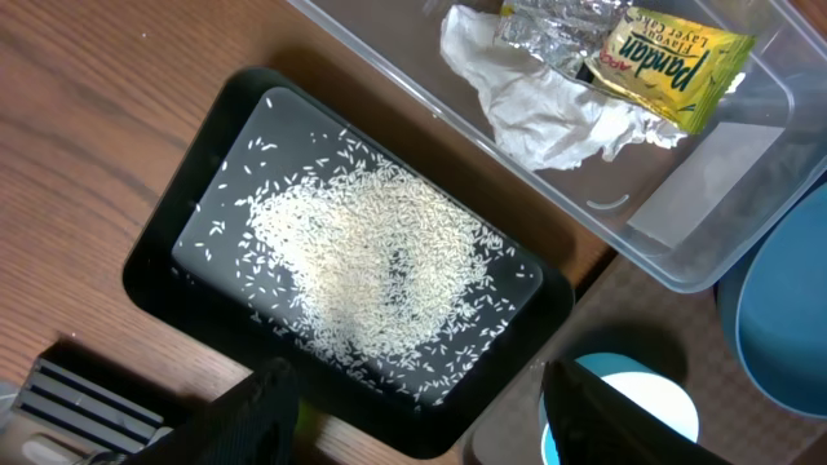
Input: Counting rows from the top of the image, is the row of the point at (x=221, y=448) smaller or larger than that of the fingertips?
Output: Larger.
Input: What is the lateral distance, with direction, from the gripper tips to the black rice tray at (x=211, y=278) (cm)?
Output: Left: 15.7 centimeters.
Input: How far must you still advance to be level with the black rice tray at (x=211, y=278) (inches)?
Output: 7.9 inches.
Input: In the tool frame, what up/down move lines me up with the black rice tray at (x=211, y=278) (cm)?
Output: Down: 10.0 centimeters.
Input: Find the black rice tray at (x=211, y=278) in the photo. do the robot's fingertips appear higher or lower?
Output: Lower.
